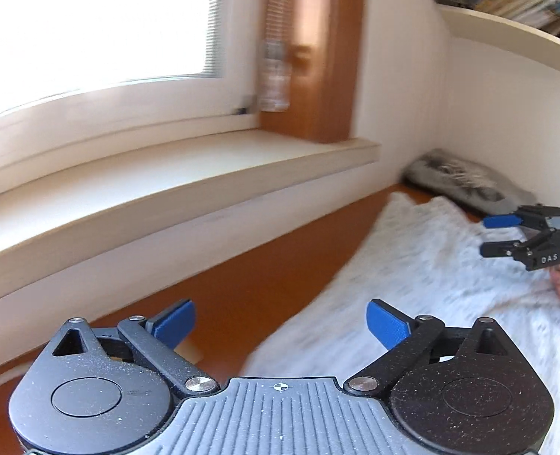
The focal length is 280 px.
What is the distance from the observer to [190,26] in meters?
0.258

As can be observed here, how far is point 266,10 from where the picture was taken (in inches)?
10.70

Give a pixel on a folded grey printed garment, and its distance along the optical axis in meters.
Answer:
(469,185), 0.505 meters

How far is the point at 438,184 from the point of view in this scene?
1.716ft

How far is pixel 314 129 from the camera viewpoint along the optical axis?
0.997ft

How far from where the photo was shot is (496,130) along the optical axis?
0.591 metres

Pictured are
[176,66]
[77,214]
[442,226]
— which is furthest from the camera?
[442,226]

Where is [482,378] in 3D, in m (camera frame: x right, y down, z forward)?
(0.053, 0.039, 0.050)

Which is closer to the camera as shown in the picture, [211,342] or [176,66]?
[211,342]

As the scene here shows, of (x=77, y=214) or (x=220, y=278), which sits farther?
(x=220, y=278)

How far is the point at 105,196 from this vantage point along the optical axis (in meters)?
0.159

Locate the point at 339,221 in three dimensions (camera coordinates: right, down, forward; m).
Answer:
(0.083, -0.009, 0.387)

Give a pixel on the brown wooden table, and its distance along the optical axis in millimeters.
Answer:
(268,278), 273 millimeters

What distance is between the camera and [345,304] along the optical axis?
0.236 metres

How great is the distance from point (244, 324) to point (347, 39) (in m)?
0.321

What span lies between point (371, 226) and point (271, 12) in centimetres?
32.1

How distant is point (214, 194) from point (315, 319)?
127 mm

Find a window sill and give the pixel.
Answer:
(163, 181)

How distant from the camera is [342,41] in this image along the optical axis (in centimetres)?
26.0

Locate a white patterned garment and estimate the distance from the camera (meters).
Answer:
(442,278), 0.264 meters

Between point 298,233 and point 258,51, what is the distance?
24.4cm
